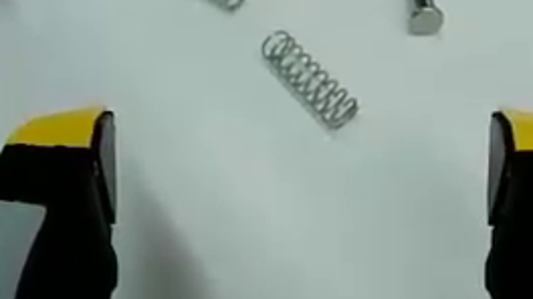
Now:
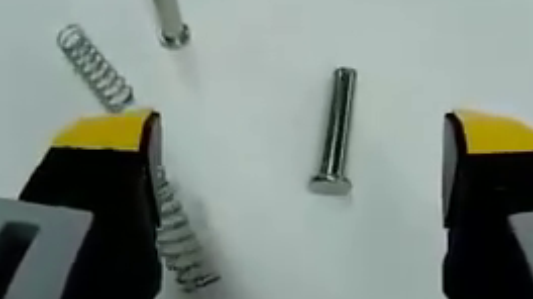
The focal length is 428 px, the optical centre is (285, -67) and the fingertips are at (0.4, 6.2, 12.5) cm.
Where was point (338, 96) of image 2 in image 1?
out of view
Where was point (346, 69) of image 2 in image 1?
out of view
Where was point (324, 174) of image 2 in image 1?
[421, 8]
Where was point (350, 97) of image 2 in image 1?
out of view
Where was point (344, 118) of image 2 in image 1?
out of view
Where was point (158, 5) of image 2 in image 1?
out of view
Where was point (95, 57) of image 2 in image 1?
out of view
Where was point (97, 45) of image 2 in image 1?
out of view
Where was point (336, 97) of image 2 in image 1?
out of view
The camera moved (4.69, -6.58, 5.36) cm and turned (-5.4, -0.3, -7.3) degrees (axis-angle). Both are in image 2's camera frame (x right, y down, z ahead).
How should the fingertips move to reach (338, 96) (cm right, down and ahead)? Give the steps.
Match in image 1: out of view, so can't triangulate
Depth by eye ≈ 17.6 cm
Right of the camera ≈ 2.3 cm
Down from the camera ≈ 7.1 cm
From the fingertips = (right, down, depth) - fingertips = (2.3, 7.1, 17.6) - (0.4, 6.2, 12.5) = (1.9, 0.9, 5.1) cm
Is that point where the fingertips would close? no
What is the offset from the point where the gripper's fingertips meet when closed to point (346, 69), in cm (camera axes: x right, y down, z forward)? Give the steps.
Match in image 1: out of view, so can't triangulate
Depth by eye ≈ 18.6 cm
Right of the camera ≈ 2.8 cm
Down from the camera ≈ 6.2 cm
From the fingertips = (right, down, depth) - fingertips = (2.8, 6.2, 18.6) - (0.4, 6.2, 12.5) = (2.4, 0.0, 6.1) cm
Is that point where the fingertips would close? no
